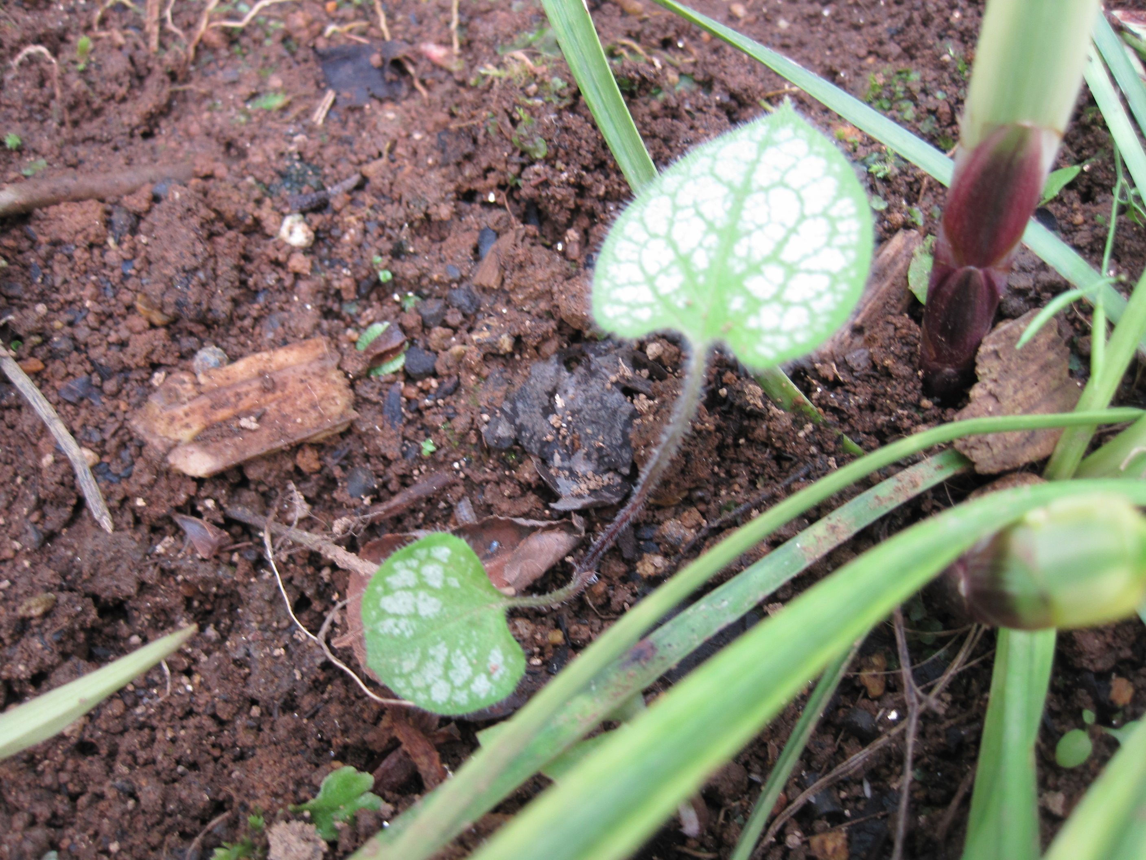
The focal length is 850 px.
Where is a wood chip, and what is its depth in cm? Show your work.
Position in the image: (248, 408)
Opposite edges: (138, 433), (346, 383)
Size in pixels = √((346 - 138)² + (433 - 383)²) = 214 px
Actual size ≈ 4.0 cm
Depth = focal length · actual size / size in pixels = 850 · 4.0 / 214 = 15.9 cm
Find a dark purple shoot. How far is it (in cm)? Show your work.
Position in the image: (979, 249)
Opposite edges: (933, 393), (1018, 125)
Size in pixels = √((1018 - 933)² + (393 - 125)²) = 281 px
Actual size ≈ 4.3 cm
Depth = focal length · actual size / size in pixels = 850 · 4.3 / 281 = 13.0 cm
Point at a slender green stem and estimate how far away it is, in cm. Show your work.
Position in the image: (652, 464)
Opposite edges: (558, 601), (709, 349)
Size in pixels = √((709 - 558)² + (601 - 349)²) = 294 px
Actual size ≈ 4.5 cm
Depth = focal length · actual size / size in pixels = 850 · 4.5 / 294 = 13.0 cm
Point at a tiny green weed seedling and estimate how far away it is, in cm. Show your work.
Position in the image: (689, 279)
Opposite edges: (395, 692), (826, 141)
Size in pixels = √((826 - 395)² + (692 - 141)²) = 700 px
Actual size ≈ 9.7 cm
Depth = focal length · actual size / size in pixels = 850 · 9.7 / 700 = 11.8 cm
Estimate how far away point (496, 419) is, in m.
0.16
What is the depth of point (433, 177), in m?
0.17
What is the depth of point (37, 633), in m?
0.15
